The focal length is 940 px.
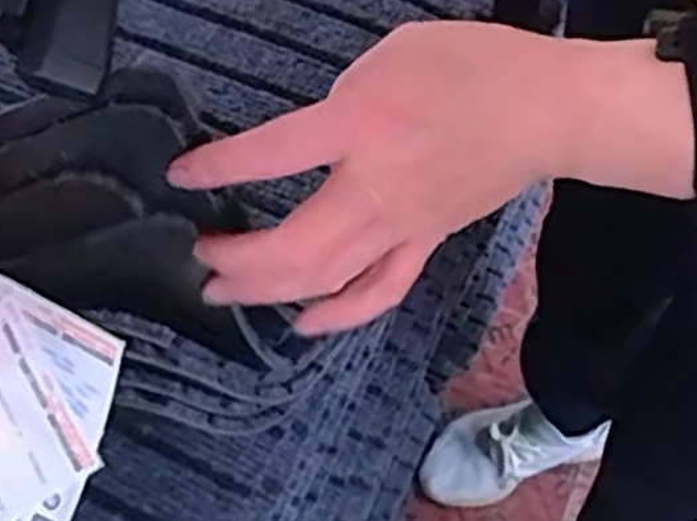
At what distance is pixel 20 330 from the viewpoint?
1.208 feet

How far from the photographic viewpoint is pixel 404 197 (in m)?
0.36

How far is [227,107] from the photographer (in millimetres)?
522

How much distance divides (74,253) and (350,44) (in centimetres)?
23.8

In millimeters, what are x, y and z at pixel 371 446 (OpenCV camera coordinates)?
(17, 131, 674)

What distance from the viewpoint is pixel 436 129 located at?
350 mm

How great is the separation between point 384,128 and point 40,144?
0.14 metres

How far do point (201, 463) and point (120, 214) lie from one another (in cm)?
16.2

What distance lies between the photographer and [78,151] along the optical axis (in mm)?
378

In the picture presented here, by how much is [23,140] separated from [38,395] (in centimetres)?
10.1

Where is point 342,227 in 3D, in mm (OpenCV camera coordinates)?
(-2, -13, 351)

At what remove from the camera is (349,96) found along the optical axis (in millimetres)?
350

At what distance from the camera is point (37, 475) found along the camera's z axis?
0.37 meters

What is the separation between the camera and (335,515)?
642 mm

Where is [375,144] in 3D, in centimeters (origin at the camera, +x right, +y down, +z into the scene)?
(1.0, -4.3, 34.5)

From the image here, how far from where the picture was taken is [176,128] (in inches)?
14.70
